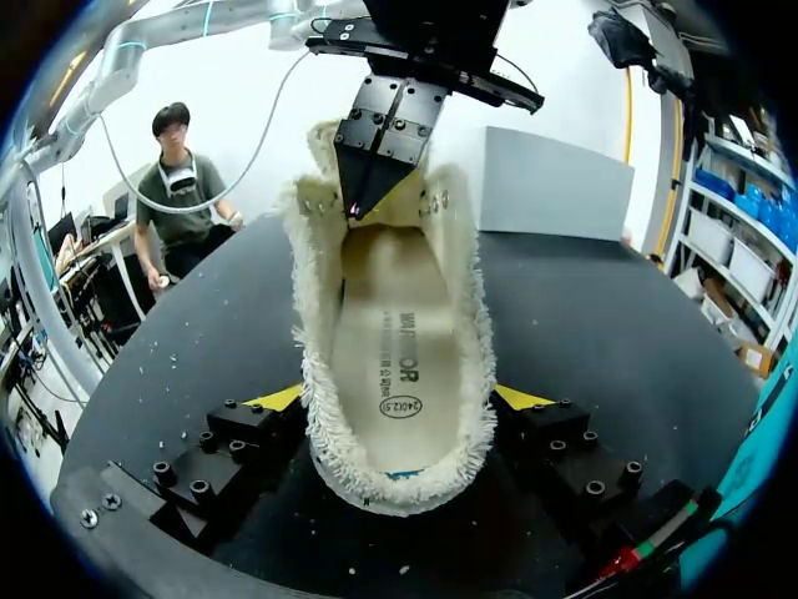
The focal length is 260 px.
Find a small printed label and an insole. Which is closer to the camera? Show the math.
Small printed label: at (400, 406), depth ≈ 10.4 cm
Insole: at (394, 348), depth ≈ 12.8 cm
Depths: 10.4 < 12.8
Closer: small printed label
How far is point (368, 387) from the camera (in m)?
0.111
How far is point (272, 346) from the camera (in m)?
0.159
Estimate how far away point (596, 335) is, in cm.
16.0
